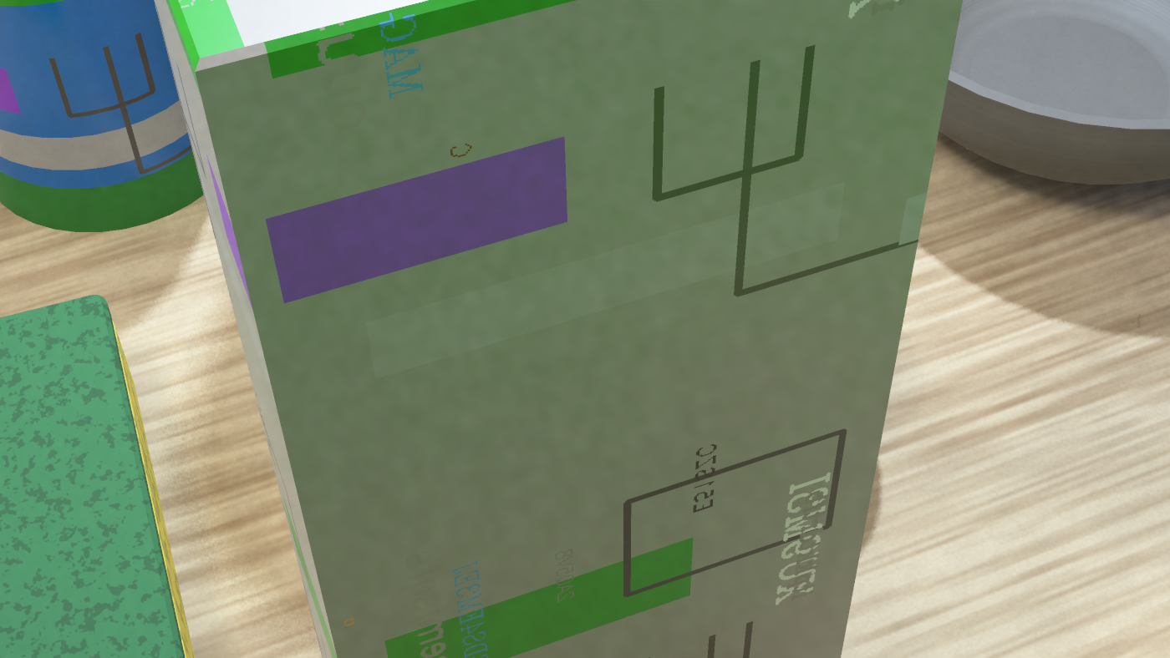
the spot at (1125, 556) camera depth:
14.2 in
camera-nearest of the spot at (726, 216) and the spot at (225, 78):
the spot at (225, 78)
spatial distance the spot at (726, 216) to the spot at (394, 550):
2.6 in
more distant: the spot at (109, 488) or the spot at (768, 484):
the spot at (109, 488)
